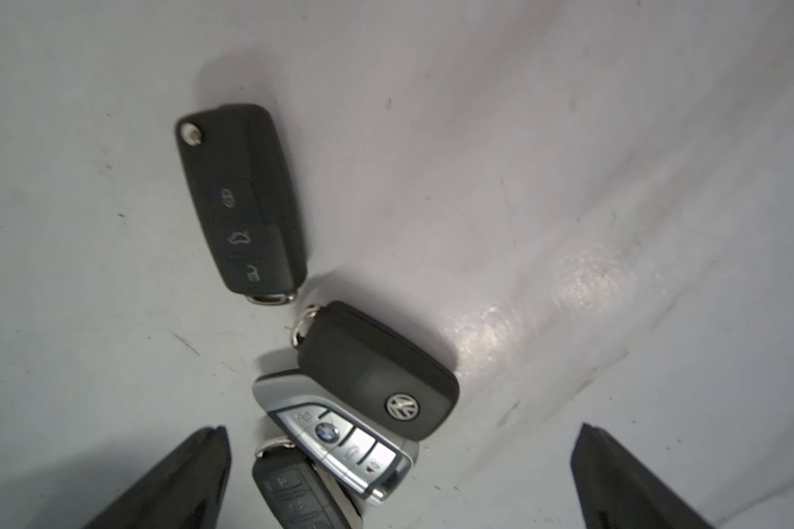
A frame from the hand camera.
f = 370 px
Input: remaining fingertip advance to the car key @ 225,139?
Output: About 5.3 centimeters.
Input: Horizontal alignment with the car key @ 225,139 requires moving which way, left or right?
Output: Left.
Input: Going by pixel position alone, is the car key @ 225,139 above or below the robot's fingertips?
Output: Above.
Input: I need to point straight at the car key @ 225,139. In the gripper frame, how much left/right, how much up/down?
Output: 5.6 centimeters left and 6.2 centimeters up.
